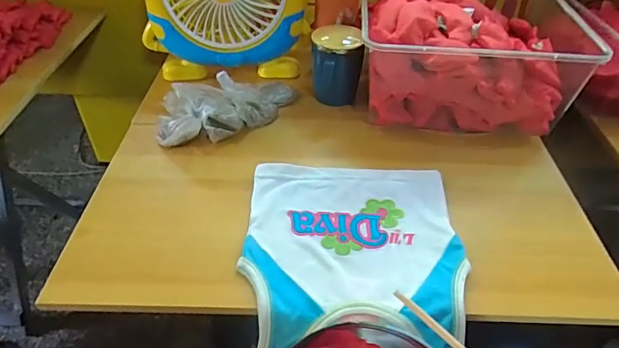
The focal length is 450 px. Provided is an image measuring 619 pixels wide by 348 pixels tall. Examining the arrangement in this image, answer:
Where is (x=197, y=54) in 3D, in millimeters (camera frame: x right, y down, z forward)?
(-177, -188, 704)

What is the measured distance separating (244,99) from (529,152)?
406 mm

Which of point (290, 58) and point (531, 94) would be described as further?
point (290, 58)

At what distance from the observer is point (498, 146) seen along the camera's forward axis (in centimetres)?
63.4

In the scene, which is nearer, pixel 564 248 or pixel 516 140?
pixel 564 248

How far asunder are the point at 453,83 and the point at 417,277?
0.264m

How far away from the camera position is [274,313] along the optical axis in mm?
427

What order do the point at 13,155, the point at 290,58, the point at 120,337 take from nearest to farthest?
the point at 290,58, the point at 120,337, the point at 13,155

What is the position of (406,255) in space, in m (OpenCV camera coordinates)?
(0.104, 0.088, 0.481)

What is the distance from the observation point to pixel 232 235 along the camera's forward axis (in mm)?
502

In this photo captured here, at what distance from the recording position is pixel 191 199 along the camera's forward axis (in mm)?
534

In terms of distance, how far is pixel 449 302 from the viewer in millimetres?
438

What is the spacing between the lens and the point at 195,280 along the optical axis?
463 mm

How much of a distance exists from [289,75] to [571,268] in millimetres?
488

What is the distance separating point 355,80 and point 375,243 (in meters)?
0.281

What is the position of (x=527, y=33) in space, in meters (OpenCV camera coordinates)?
(0.324, -0.209, 0.663)

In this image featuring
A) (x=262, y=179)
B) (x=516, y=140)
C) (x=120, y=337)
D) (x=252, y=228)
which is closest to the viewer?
(x=252, y=228)

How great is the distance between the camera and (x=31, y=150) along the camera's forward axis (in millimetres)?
1354

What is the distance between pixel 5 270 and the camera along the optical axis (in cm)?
102.4

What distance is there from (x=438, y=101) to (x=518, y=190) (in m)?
0.157

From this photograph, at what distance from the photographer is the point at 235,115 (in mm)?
615

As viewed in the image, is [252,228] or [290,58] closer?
[252,228]

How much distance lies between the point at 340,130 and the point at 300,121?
6.0cm
